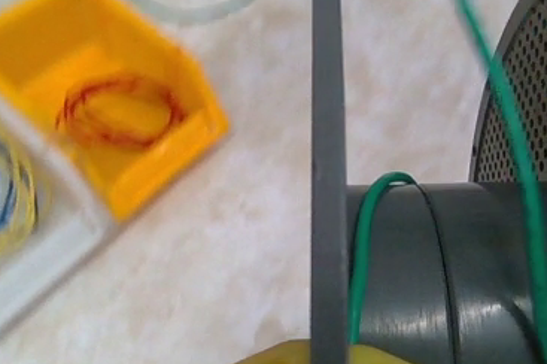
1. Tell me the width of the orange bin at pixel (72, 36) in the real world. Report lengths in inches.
4.7 inches
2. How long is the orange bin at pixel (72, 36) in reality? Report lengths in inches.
7.3 inches
